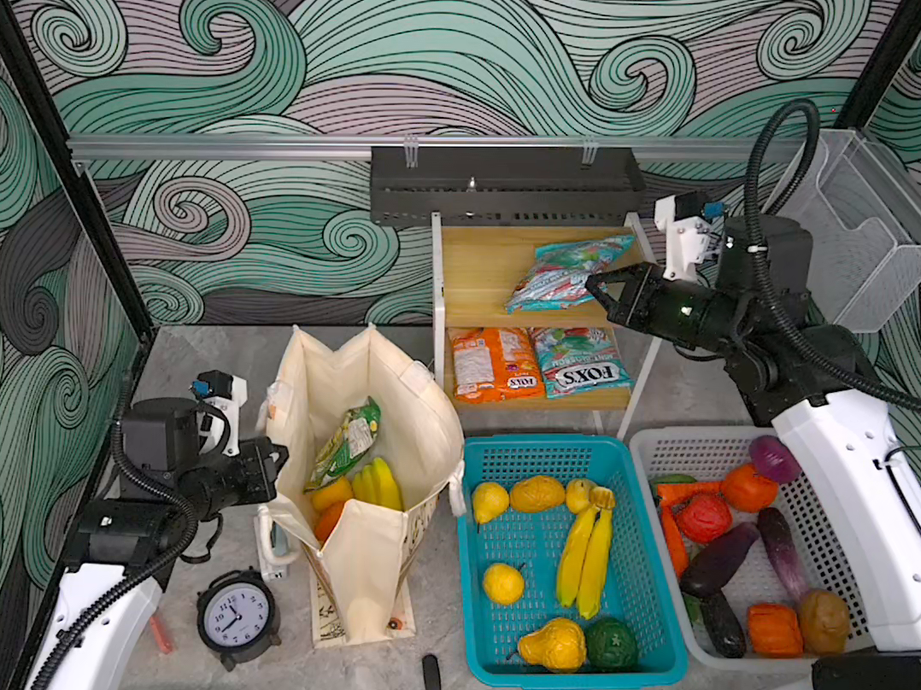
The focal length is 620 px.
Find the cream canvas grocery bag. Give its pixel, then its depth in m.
(366, 442), 0.954 m
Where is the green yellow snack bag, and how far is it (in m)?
(354, 436), 0.939 m
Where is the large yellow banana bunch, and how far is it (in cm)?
(377, 483), 92.5 cm
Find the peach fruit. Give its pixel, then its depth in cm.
(340, 491), 93.5 cm
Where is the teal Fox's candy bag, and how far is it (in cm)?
(571, 360), 93.2 cm
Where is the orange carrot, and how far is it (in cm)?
(667, 492), 93.6 cm
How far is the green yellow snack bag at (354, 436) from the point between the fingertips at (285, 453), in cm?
19.3
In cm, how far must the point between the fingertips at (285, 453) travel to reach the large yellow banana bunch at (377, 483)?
20.8
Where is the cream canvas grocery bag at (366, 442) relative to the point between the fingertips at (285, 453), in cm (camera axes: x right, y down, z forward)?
8.3, 0.8, 19.7
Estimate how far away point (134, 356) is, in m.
1.25
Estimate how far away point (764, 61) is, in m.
0.88
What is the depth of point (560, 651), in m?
0.78
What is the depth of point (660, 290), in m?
0.61
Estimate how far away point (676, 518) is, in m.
0.93
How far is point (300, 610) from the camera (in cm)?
88.0
